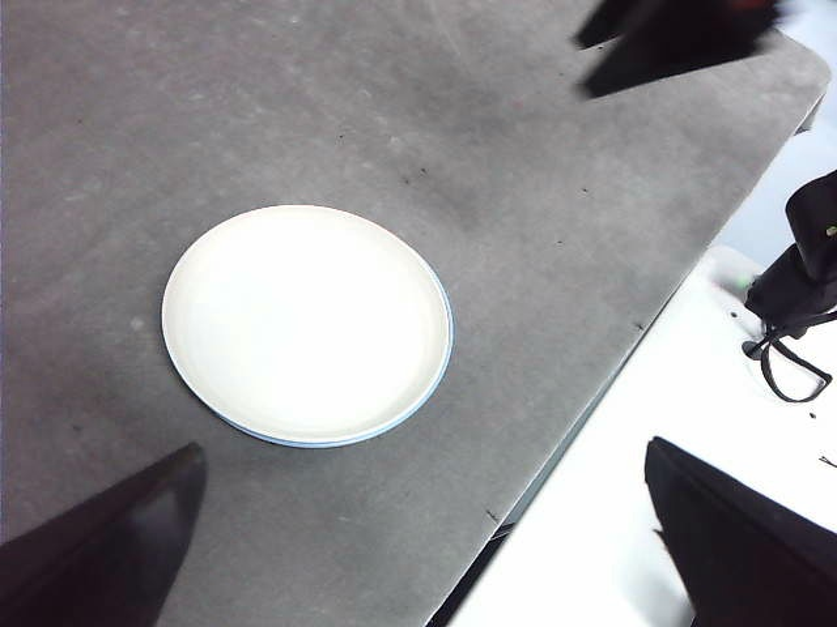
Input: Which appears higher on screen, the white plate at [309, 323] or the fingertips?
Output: The white plate at [309, 323] is higher in the frame.
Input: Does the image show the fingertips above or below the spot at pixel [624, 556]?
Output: The fingertips appear above the spot at pixel [624, 556] in the image.
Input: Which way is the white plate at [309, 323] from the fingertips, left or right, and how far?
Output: Something like 3.6 in to the left.
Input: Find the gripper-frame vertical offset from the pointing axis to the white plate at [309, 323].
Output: You'd move 3.8 in down.
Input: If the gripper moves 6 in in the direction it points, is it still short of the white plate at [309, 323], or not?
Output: yes
